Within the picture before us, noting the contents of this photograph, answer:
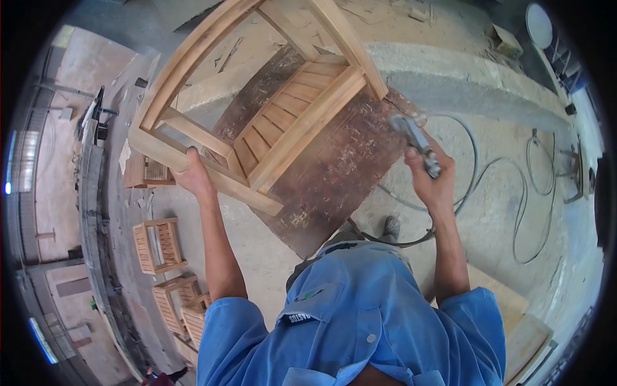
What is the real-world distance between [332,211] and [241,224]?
39.68 inches

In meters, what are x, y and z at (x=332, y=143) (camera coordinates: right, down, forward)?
(0.087, -0.211, 0.682)

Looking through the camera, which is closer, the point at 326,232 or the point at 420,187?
the point at 420,187

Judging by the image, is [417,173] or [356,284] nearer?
[417,173]

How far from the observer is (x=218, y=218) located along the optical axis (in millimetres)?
380

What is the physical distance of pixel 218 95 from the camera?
39.43 inches

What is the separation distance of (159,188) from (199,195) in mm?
2077

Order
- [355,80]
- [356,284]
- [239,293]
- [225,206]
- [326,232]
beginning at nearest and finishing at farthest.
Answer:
[356,284] → [239,293] → [355,80] → [326,232] → [225,206]

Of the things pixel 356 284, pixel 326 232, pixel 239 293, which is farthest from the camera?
pixel 326 232

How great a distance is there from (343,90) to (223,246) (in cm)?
44.0

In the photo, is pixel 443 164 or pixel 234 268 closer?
pixel 443 164

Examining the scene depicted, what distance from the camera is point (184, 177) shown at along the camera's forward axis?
13.87 inches

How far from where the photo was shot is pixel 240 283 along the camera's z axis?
35.8 cm

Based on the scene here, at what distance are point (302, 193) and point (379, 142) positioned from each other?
0.332m

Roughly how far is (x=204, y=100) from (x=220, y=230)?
43.26 inches

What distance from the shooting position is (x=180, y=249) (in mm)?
1646

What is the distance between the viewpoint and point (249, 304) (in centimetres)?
30.2

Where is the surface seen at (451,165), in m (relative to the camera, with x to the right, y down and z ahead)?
(0.202, -0.052, 0.223)

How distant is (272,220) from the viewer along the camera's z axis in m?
0.748

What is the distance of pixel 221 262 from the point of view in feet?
1.104

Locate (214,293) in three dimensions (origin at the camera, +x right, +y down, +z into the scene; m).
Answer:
(-0.179, 0.173, 0.317)

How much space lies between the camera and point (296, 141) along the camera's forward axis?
0.461 m

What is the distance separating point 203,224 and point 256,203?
0.569 feet
